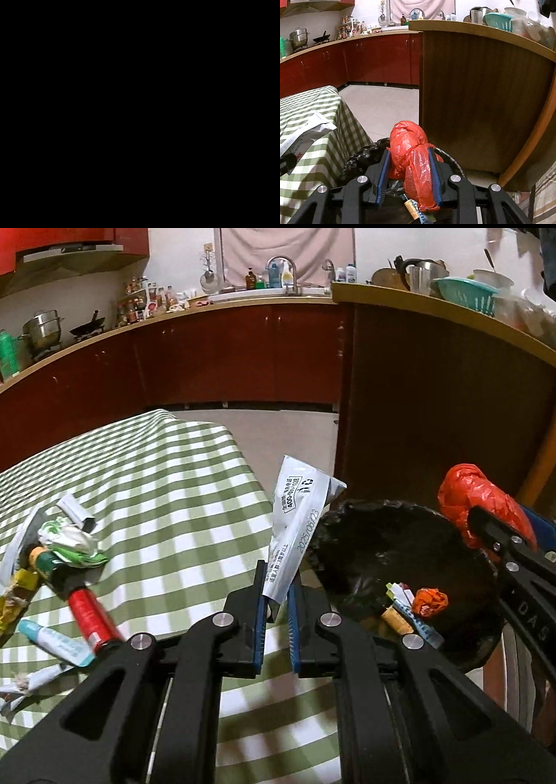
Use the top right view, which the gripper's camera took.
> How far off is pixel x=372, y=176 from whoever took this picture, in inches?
3.1 in.
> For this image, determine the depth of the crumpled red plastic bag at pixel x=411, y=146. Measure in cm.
11.2 cm.
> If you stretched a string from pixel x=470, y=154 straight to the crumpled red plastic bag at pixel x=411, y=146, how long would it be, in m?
0.621 m.
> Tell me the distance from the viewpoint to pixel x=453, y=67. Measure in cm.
44.7 cm.
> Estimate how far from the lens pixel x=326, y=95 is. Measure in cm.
32.5 cm.
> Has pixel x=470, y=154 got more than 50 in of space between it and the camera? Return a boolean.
False
